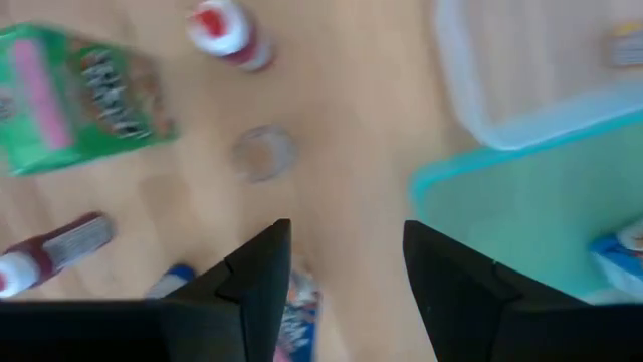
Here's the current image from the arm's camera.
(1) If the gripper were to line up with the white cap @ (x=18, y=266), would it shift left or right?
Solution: left
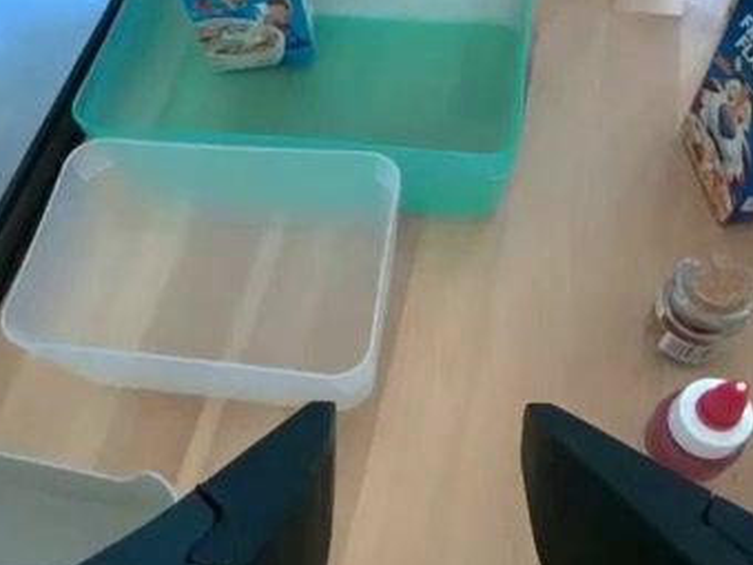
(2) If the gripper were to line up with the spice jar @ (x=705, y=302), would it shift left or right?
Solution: right
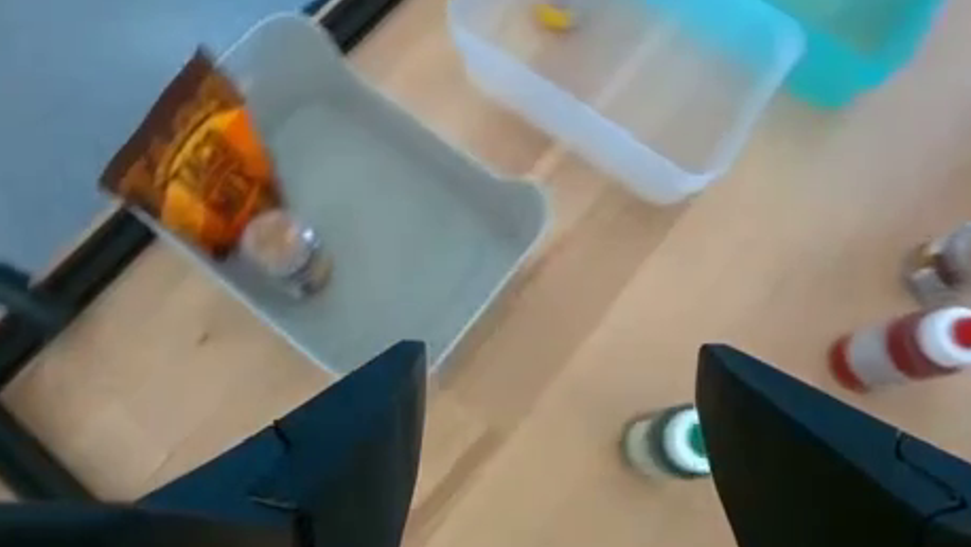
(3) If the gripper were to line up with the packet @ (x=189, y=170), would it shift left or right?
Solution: left
